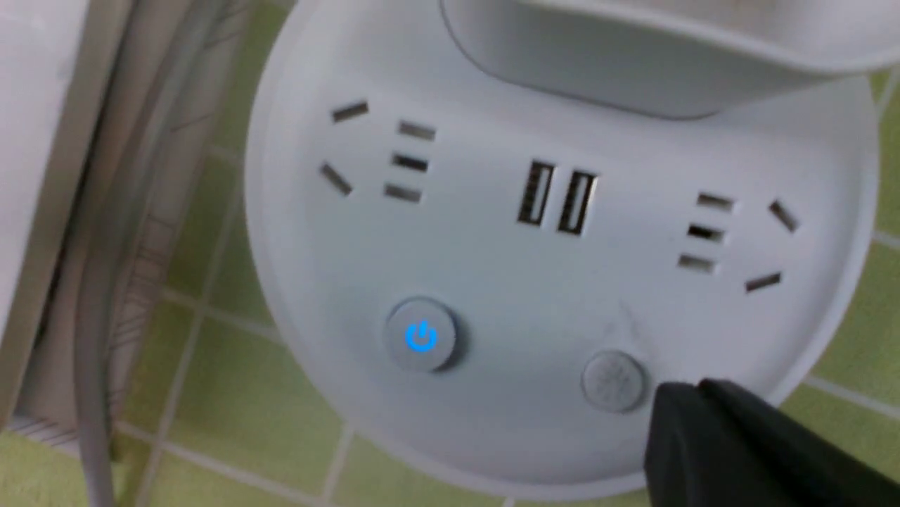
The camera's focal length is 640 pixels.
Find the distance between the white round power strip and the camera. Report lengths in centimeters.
13.3 cm
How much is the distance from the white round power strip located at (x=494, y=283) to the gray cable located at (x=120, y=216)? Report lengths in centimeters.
8.9 cm
